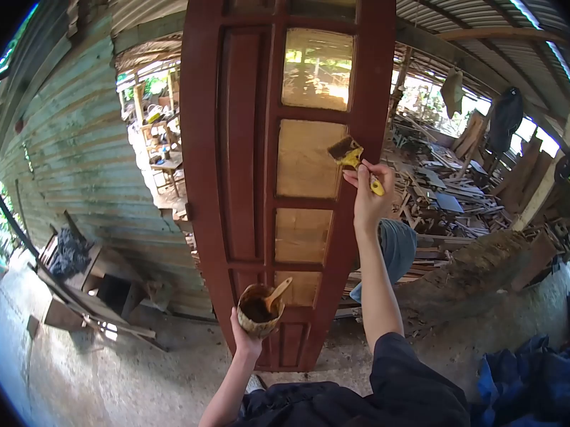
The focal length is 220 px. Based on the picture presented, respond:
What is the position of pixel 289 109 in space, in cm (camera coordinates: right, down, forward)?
(1.0, -25.4, 49.6)

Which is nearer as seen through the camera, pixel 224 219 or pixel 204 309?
pixel 224 219

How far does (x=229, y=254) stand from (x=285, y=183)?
0.31 meters

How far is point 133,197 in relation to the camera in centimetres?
83.8

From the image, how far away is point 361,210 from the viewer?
15.58 inches

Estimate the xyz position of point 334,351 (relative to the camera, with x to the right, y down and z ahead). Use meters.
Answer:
(0.369, 1.046, 1.398)

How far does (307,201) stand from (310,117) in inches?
9.50

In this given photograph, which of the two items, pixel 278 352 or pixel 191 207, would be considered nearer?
pixel 191 207

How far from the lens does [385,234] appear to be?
0.96 meters

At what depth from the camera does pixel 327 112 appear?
50.0 centimetres

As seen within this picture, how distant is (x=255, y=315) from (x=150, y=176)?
149.23 inches

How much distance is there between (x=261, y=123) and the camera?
0.51 m

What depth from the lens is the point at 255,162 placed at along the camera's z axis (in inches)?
22.31

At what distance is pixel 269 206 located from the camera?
2.028 ft

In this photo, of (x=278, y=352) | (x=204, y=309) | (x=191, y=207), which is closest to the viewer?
(x=191, y=207)

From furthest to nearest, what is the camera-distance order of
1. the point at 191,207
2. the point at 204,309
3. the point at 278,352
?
the point at 204,309, the point at 278,352, the point at 191,207

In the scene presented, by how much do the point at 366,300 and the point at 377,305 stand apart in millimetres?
29

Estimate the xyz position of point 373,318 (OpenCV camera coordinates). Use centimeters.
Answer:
(18.6, 22.3, 40.0)

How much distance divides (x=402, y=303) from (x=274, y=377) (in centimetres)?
104.2

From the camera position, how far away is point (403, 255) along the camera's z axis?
971 mm

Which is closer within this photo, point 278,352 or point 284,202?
point 284,202

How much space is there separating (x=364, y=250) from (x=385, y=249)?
65.0cm

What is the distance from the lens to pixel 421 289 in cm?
117.5
